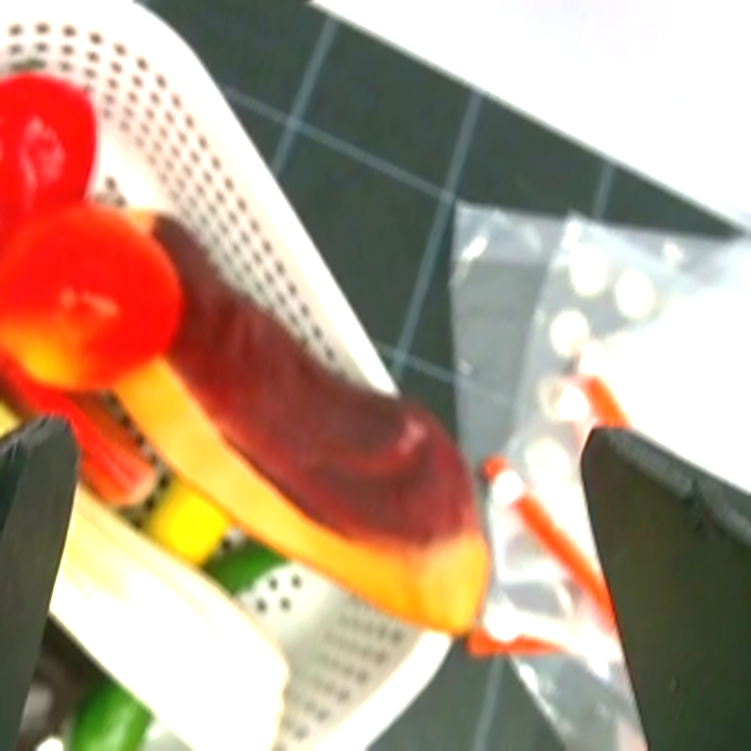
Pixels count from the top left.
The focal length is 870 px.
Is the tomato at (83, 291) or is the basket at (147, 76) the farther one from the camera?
the basket

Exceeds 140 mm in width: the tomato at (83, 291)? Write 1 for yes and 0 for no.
0

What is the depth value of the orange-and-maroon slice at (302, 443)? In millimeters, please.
approximately 370 mm

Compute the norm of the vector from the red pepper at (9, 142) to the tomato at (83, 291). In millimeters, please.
approximately 89 mm

